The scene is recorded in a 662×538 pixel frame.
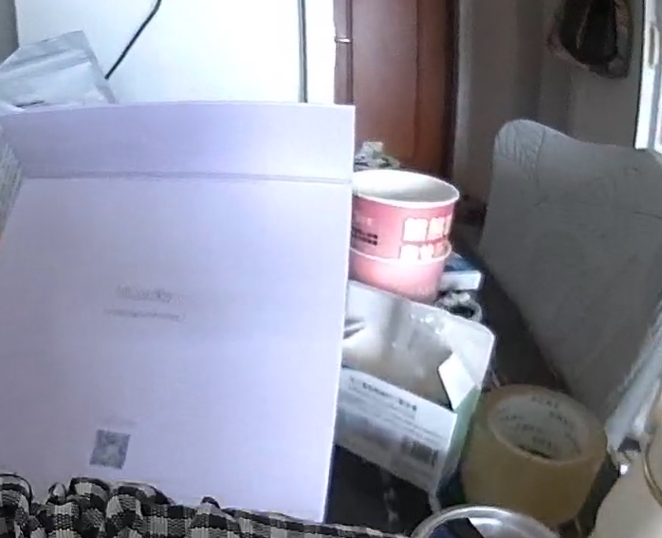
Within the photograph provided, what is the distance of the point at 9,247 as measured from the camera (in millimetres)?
329

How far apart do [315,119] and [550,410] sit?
266 millimetres

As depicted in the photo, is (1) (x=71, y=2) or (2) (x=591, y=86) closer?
(1) (x=71, y=2)

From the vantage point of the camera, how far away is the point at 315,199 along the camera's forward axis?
34.7 cm

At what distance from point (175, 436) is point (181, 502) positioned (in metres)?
0.033

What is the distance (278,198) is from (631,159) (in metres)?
0.472

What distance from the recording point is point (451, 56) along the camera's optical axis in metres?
3.570

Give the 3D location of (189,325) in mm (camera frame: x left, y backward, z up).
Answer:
(75, -304, -30)

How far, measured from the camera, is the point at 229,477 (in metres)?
0.265

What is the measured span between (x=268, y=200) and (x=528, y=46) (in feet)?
9.321

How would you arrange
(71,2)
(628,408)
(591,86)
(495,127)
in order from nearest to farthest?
(628,408) → (71,2) → (591,86) → (495,127)

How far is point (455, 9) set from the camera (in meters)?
3.375

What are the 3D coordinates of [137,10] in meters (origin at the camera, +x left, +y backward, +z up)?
(0.270, -0.793, 0.401)

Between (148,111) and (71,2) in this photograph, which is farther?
(71,2)

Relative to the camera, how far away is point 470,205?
3453 mm

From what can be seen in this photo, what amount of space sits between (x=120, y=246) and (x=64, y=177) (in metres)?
0.075

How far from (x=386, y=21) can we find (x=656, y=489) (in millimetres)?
3687

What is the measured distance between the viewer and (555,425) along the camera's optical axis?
0.403m

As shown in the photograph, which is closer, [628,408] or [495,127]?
[628,408]

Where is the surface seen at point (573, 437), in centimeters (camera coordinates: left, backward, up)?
(-18.1, -38.7, -11.3)

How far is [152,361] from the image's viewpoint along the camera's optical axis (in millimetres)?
293

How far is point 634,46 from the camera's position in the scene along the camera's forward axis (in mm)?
1628

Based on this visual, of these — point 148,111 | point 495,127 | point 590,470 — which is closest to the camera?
point 148,111
